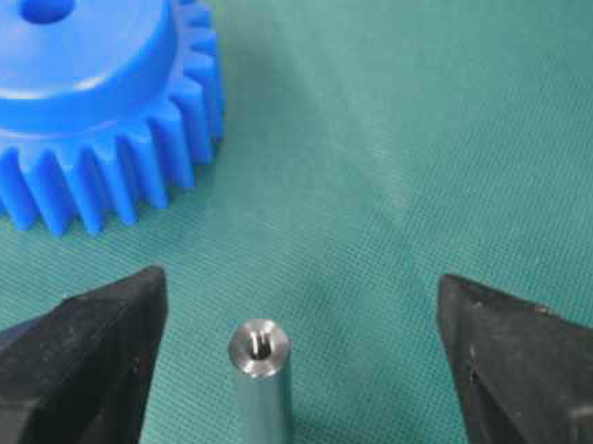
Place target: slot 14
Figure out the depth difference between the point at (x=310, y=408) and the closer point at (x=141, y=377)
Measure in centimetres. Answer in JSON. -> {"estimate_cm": 6.8}
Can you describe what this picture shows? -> A blue toothed gear and a metal shaft with a slotted end are on a green textured surface, with two dark gripper fingers at the lower edges.
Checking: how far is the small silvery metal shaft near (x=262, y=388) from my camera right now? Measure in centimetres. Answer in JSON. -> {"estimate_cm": 16.7}
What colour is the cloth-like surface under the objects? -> The surface is green.
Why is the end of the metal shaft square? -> It isn't square; it's round.
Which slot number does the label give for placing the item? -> Slot 14
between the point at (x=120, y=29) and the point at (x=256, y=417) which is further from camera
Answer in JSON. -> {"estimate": "point at (x=120, y=29)"}
